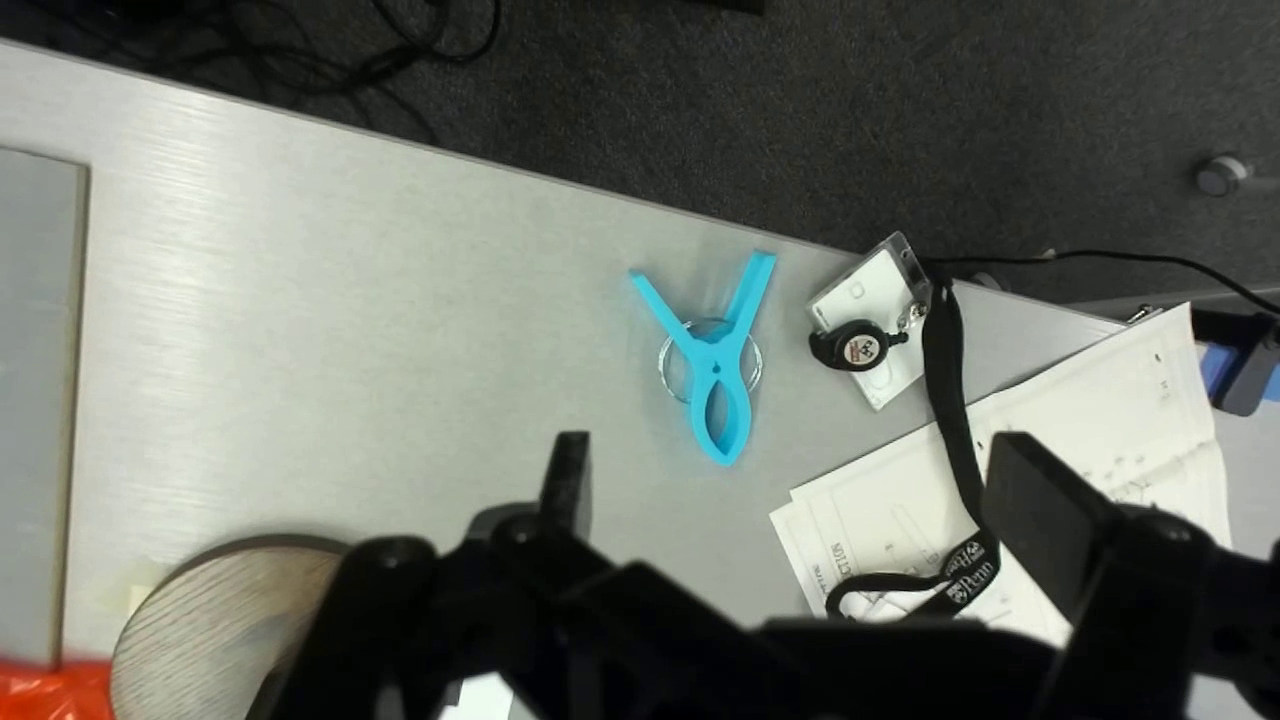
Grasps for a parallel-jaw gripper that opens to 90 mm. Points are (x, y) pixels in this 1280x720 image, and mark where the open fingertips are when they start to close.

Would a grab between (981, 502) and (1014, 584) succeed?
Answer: No

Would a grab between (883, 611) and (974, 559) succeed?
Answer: No

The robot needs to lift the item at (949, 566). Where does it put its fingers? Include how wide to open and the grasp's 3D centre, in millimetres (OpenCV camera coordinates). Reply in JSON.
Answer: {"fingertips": [[923, 551], [945, 613]], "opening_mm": 51, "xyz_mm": [192, 146, 483]}

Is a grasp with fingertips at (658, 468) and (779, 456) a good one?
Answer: No

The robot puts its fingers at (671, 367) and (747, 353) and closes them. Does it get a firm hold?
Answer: Yes

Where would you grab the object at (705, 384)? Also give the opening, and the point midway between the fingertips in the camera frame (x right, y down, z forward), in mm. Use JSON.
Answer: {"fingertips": [[666, 373], [754, 354]], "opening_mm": 53, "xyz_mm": [39, 2, 421]}

